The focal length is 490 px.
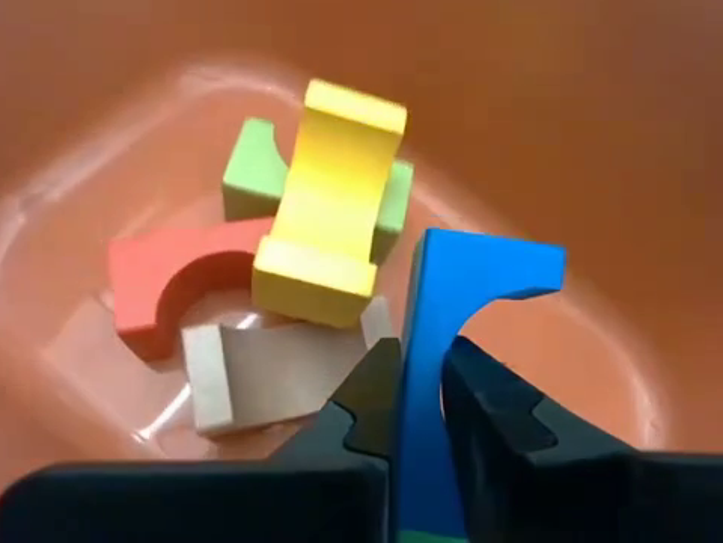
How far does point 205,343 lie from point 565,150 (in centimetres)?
12.8

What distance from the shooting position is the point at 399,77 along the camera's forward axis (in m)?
0.18

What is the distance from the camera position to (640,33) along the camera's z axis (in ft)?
0.41

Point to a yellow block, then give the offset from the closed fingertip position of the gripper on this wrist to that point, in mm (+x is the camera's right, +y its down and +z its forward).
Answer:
(329, 204), offset (-21, -38, 29)

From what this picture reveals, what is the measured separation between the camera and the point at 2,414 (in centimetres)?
12.8

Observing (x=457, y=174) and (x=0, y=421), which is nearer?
(x=0, y=421)

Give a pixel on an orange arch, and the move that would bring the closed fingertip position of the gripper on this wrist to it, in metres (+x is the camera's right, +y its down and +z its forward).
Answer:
(170, 278), offset (-0.066, -0.017, 0.031)

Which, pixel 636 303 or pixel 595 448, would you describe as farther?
pixel 636 303

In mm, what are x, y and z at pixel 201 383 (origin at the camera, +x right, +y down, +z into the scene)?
(-43, 30, 132)

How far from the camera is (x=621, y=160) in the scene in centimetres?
15.1

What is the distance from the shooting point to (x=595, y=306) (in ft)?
0.63

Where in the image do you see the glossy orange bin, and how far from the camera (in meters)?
[668,168], 0.144 meters

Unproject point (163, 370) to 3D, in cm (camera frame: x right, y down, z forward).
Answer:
(-6.3, 3.1, 15.5)

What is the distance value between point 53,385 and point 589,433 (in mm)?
148

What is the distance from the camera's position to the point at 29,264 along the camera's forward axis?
15.7 centimetres

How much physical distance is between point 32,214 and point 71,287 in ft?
0.10

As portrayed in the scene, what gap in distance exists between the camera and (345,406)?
2.87 inches

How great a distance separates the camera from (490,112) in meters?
0.17

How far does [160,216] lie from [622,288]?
6.77 inches

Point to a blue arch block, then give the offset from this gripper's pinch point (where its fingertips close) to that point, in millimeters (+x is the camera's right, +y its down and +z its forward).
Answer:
(442, 287), offset (3, -16, -16)

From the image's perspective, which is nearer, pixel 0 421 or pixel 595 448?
pixel 595 448
